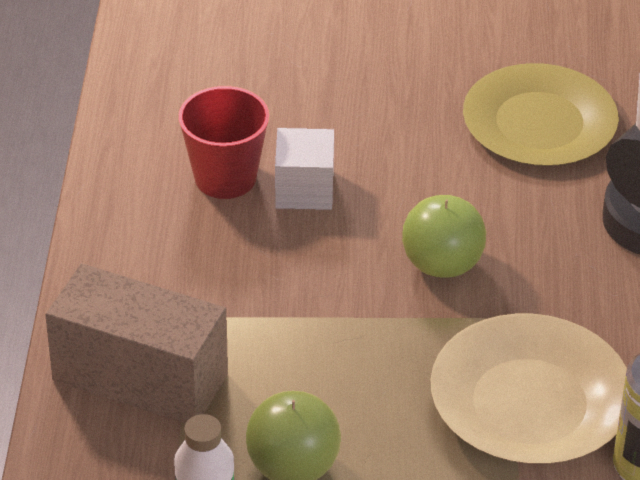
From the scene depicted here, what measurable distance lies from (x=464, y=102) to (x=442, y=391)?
16.23 inches

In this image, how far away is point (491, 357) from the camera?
2095mm

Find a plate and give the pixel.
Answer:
[529,388]

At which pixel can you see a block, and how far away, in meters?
[304,168], 2.211 meters

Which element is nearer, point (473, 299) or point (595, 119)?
point (473, 299)

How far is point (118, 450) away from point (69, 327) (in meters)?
0.119

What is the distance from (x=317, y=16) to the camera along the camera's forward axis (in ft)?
8.103

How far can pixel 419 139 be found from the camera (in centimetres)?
232.5

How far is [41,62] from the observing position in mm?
3617

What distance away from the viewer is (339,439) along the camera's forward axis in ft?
6.466

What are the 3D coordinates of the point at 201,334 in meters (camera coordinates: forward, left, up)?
(2.000, 0.105, -0.084)

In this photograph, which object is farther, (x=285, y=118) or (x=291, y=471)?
(x=285, y=118)

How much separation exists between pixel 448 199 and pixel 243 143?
0.686 ft

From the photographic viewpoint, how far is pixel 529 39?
244.5 cm

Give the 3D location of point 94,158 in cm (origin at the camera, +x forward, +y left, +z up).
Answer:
(229.9, 23.0, 8.3)

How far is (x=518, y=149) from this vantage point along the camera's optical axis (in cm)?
230.0

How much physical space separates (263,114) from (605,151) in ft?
1.180

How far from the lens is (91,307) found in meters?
2.022
